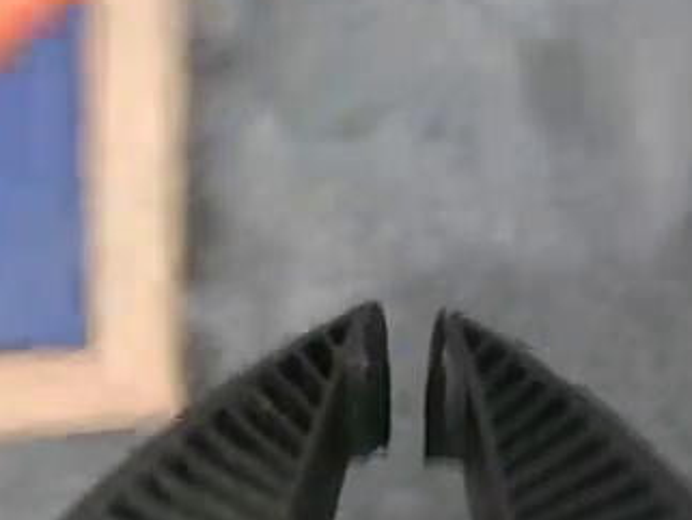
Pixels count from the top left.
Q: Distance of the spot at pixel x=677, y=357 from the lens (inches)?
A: Its depth is about 5.7 inches.
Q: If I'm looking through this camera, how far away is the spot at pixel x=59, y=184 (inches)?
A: 5.1 inches.
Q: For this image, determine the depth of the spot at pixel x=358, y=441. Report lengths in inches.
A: I'd estimate 4.6 inches.
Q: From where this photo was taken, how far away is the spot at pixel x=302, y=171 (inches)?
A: It's 5.6 inches away.
